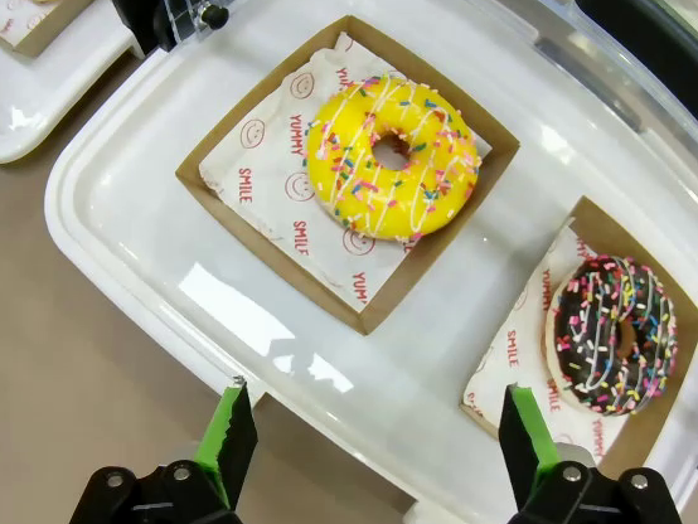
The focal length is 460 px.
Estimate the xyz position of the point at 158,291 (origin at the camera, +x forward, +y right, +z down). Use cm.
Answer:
(23.0, -10.2, 1.6)

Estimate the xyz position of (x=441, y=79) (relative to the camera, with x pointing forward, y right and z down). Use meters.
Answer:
(0.247, 0.053, -0.106)

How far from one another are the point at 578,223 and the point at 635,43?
185mm

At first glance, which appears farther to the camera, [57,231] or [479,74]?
[479,74]

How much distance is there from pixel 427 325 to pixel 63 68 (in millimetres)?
291

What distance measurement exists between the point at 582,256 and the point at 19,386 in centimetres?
35.2

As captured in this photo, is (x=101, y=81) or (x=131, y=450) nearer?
(x=131, y=450)

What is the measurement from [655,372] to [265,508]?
237mm

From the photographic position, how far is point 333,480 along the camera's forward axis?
23.5cm

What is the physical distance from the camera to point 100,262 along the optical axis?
0.219m

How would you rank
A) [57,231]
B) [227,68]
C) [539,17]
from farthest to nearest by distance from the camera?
[539,17] > [227,68] > [57,231]

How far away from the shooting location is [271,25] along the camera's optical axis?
259 mm

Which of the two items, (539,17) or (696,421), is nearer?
(696,421)

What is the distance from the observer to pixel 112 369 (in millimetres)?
233

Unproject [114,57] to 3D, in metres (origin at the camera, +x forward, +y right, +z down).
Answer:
(0.244, -0.150, -0.131)

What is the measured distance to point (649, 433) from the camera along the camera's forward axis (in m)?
0.228

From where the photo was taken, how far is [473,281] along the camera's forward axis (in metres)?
0.248

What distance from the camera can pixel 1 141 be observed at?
225mm

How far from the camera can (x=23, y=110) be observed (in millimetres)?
241

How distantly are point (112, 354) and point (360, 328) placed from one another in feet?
0.471

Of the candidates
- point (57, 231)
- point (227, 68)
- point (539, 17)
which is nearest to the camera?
point (57, 231)

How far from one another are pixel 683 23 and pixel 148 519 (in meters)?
0.162

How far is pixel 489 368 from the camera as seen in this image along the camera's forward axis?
0.224m
